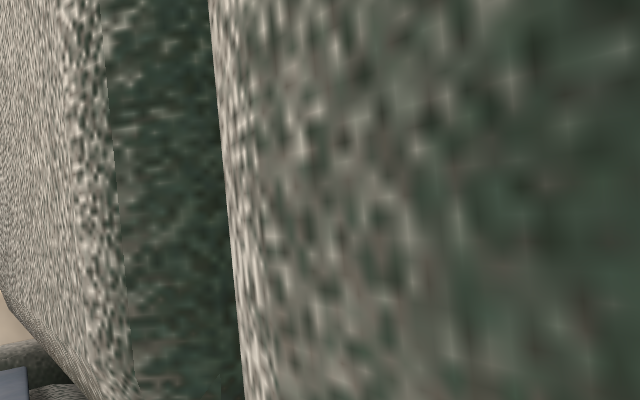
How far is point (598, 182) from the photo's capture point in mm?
70

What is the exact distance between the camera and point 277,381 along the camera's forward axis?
14.5 cm

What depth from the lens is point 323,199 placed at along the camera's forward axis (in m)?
0.120

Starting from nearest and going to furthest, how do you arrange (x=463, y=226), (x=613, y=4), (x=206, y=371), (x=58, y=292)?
(x=613, y=4), (x=463, y=226), (x=206, y=371), (x=58, y=292)

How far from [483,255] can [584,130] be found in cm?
2.5

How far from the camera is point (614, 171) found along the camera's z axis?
0.068m

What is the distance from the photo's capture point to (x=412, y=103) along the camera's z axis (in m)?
0.096

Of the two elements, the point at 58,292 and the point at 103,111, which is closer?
the point at 103,111

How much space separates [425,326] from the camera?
97 mm

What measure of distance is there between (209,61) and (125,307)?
0.147 meters

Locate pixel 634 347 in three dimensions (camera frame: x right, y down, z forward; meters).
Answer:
(0.040, 0.019, 0.068)

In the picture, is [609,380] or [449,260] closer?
[609,380]

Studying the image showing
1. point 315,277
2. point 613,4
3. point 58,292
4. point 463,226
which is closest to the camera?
point 613,4

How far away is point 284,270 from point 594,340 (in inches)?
3.10

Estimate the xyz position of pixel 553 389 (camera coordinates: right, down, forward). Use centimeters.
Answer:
(3.4, 2.8, 7.8)

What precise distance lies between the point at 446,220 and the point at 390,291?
2.1 centimetres

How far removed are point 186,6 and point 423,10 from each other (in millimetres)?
232

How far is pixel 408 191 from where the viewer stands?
98 mm

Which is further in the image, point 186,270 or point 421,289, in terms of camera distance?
point 186,270

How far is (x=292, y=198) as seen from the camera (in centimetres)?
13.0

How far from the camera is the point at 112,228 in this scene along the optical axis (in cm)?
30.8

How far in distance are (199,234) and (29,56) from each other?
0.833 ft

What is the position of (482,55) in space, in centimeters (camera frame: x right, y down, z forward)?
(2.5, -2.2, 8.3)
